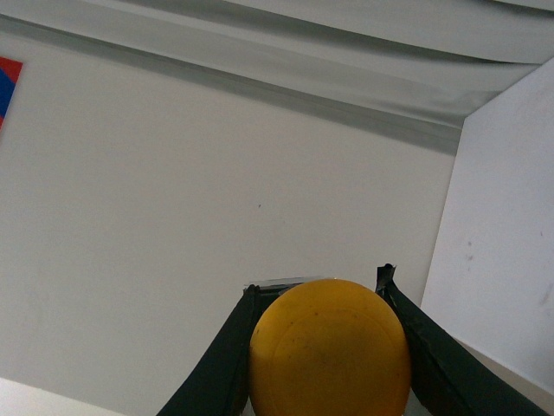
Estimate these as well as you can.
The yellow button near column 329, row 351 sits 7.4 centimetres from the camera.
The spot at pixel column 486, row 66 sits 58.8 centimetres from the camera.
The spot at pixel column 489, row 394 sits 6.1 centimetres from the camera.
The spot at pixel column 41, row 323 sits 79.1 centimetres from the camera.
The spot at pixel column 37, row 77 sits 81.8 centimetres from the camera.
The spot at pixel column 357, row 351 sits 7.5 centimetres from the camera.
